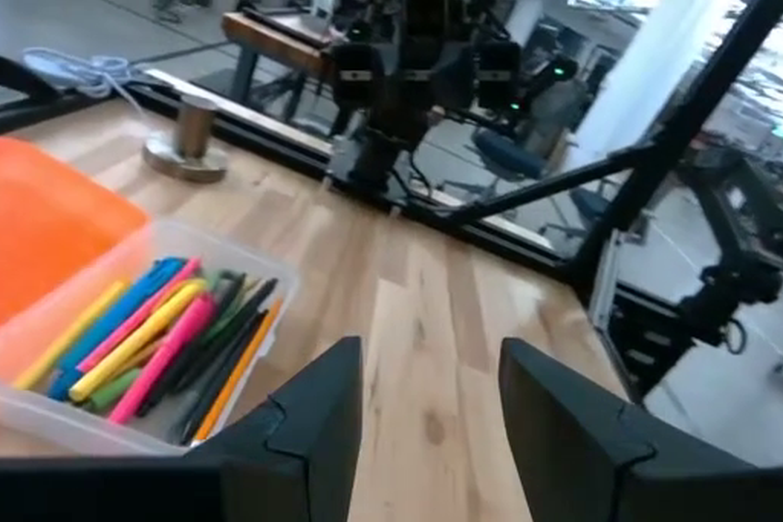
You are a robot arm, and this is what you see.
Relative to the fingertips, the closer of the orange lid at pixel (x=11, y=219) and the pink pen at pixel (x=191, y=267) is the pink pen.
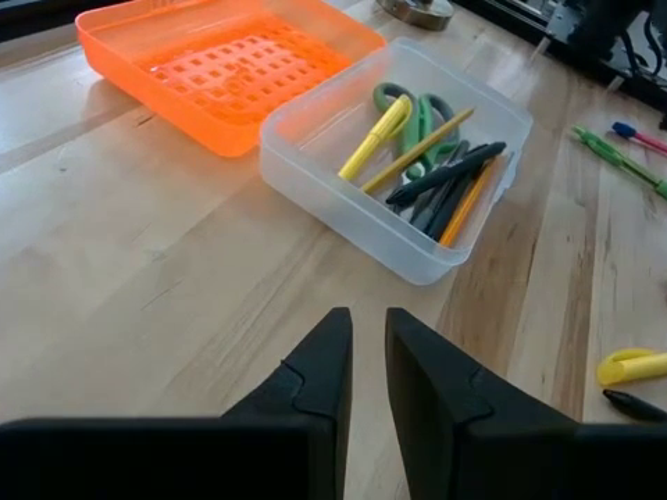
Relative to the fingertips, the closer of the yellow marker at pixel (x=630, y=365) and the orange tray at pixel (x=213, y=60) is the yellow marker.
